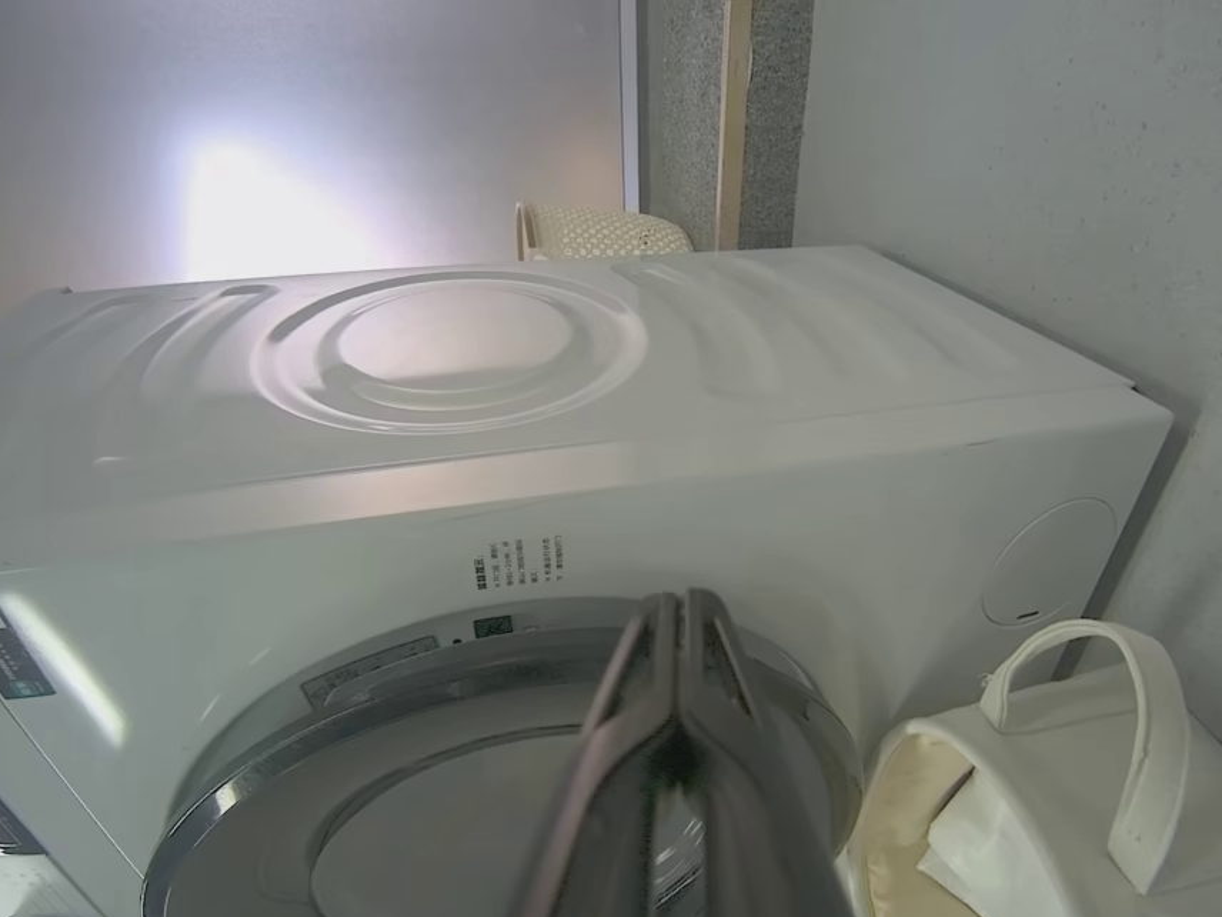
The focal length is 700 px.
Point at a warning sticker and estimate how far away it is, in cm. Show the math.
Location: (517, 560)
Endpoints: (470, 567), (565, 559)
Span in pixels = sqrt((565 - 470)^2 + (567 - 559)^2) = 95 px
True span ≈ 4.4 cm
Depth = focal length * true span / span in pixels = 700 * 4.4 / 95 = 32.4 cm
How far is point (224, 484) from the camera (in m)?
0.318
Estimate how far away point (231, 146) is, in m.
0.918
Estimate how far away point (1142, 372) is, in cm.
45.3
